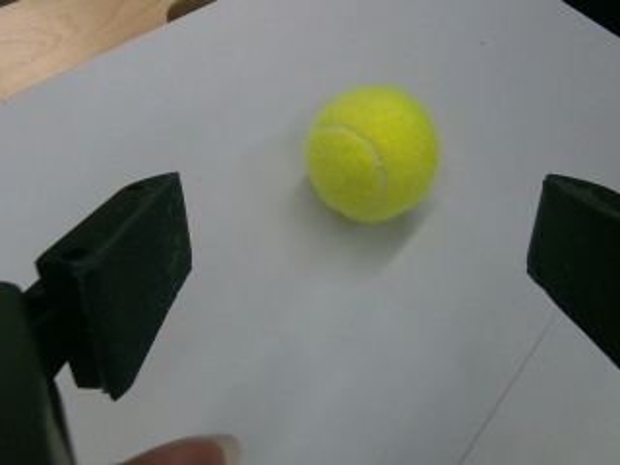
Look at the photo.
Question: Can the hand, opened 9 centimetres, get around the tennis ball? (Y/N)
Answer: Y

